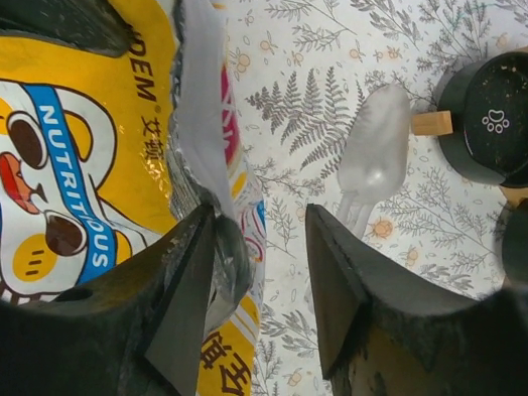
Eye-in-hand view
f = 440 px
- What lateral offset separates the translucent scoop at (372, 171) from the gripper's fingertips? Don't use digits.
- right ten centimetres
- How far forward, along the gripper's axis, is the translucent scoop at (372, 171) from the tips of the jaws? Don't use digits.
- seventeen centimetres
